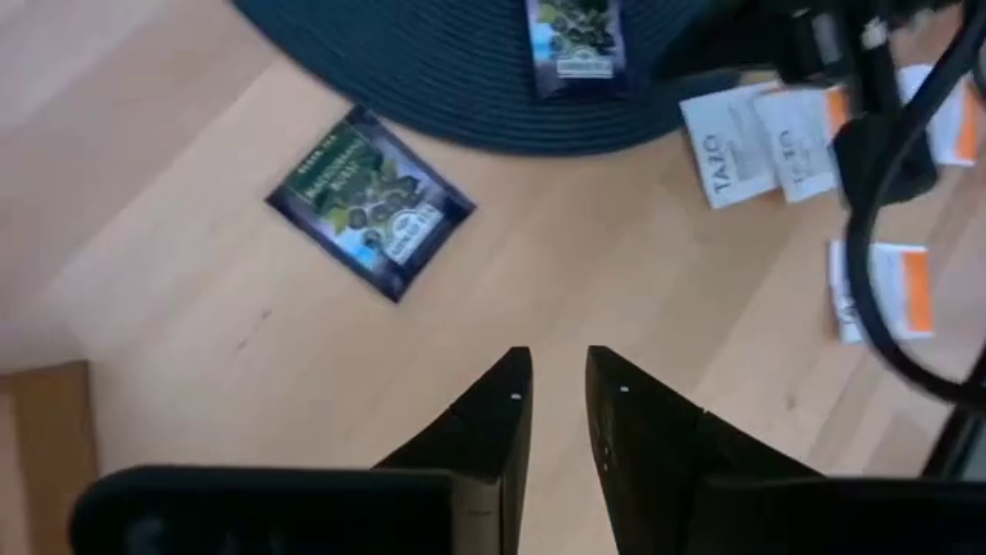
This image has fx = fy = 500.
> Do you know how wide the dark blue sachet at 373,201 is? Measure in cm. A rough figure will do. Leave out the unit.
7
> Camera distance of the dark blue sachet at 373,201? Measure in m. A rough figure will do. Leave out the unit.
0.24
